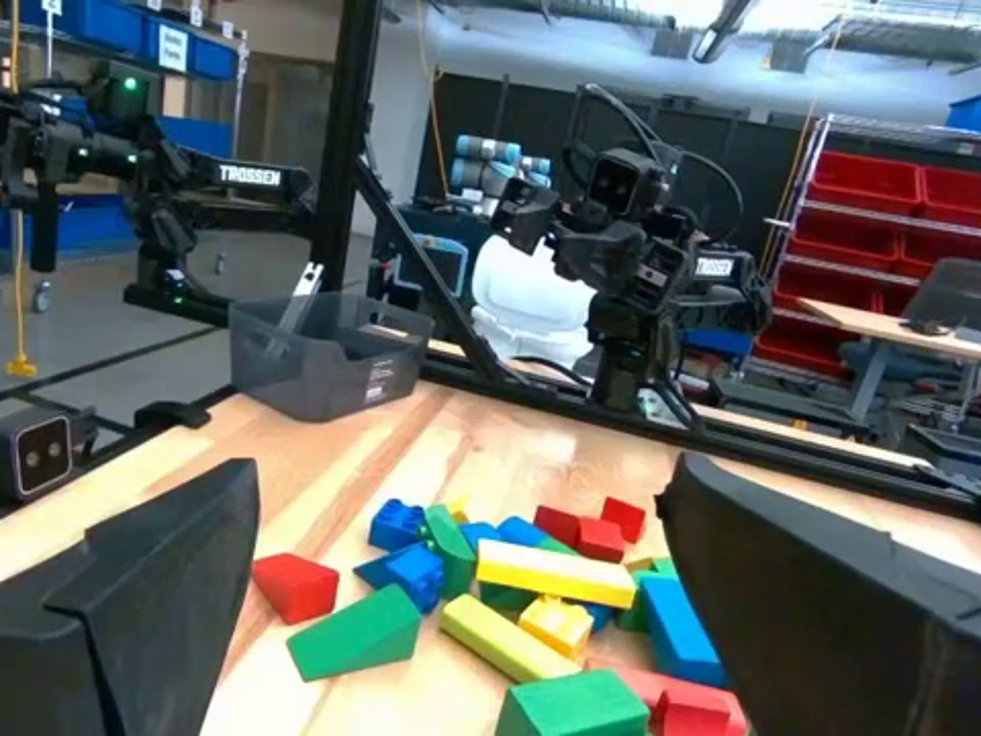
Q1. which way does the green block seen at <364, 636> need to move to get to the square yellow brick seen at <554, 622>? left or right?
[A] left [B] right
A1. [B]

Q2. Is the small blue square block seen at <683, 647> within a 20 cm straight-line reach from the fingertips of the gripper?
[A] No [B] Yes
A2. [A]

